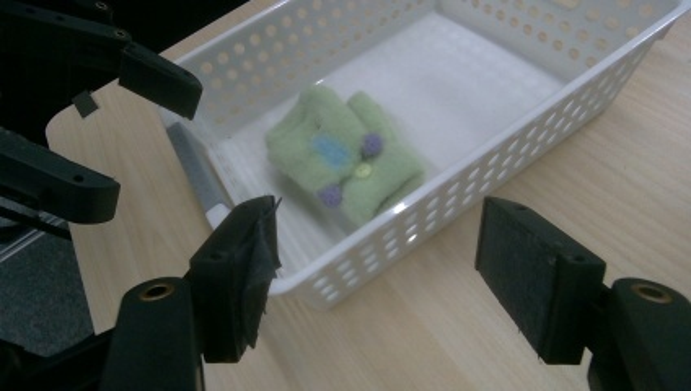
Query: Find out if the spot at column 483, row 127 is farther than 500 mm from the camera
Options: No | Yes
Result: No
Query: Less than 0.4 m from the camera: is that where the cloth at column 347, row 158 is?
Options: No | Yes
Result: Yes
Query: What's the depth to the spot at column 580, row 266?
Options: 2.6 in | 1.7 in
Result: 2.6 in
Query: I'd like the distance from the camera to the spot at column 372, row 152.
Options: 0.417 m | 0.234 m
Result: 0.234 m
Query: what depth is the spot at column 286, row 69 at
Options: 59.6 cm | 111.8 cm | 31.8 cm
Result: 31.8 cm
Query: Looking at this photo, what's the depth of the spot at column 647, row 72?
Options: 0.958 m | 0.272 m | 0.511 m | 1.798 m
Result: 0.272 m
